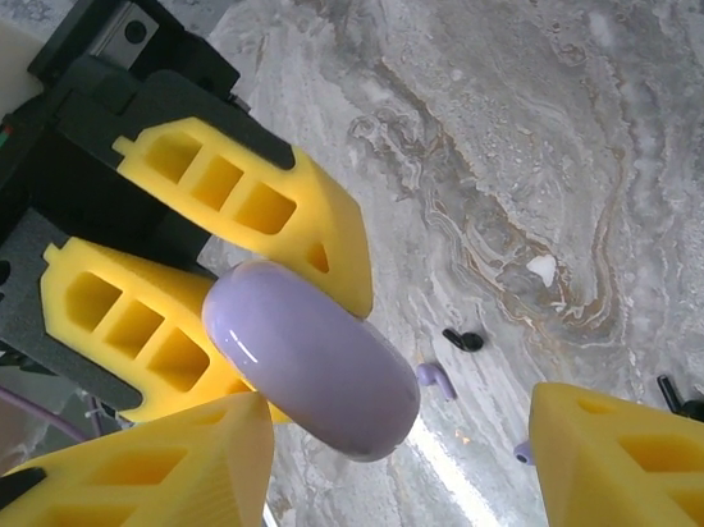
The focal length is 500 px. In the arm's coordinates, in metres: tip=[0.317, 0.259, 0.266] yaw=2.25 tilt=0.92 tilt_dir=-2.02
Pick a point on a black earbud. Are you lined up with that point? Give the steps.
Black earbud: at (465, 342)
Going straight down, the gripper lands at: (401, 409)
Error right in the image ≈ -0.086 m (measured in the arm's xy plane; from this camera angle, the point appears right of the landing spot)
Error up in the image ≈ 0.043 m
Image right, in the arm's axes = (cos(yaw), sin(yaw)) = (cos(2.25), sin(2.25)) = (-0.628, 0.778)
Image up, in the arm's axes = (-sin(yaw), cos(yaw)) = (-0.778, -0.628)
Move = error right · image right + error up · image up = -0.086 · (-0.628, 0.778) + 0.043 · (-0.778, -0.628) = (0.021, -0.094) m
Goal = tip + move = (0.317, 0.259) + (0.021, -0.094) = (0.338, 0.165) m
Distance to move = √(0.021² + (-0.094)²) = 0.096 m
Lined up (within 0.02 m)? 0.096 ≥ 0.02, so no
